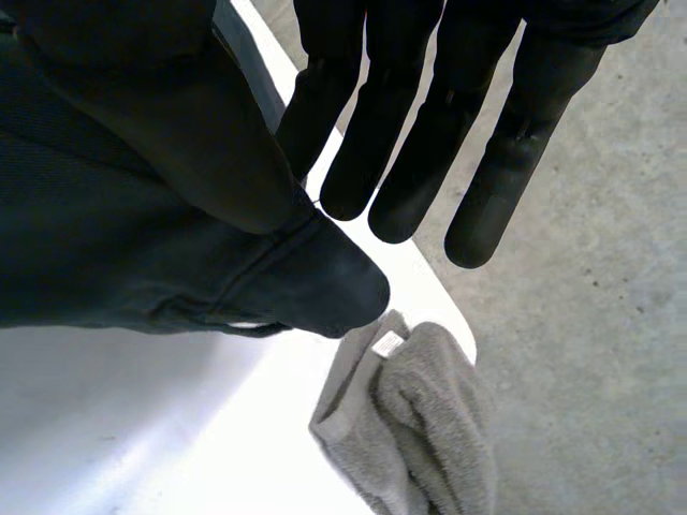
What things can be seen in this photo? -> Black robot fingers, dark fabric, grey towel, white surface, concrete-like floor
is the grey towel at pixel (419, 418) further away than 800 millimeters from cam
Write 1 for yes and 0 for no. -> 0
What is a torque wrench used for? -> A torque wrench is used to tighten bolts or nuts to a specific torque.
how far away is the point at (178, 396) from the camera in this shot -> Roughly 260 millimeters.
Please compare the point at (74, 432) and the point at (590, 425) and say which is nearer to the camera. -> The point at (74, 432).
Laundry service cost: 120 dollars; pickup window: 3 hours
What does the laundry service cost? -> The laundry service costs 120 dollars.
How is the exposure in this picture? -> The contrast is harsh, with the white surface overexposed and the black fingers very dark.
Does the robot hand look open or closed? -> Open, with fingers extended
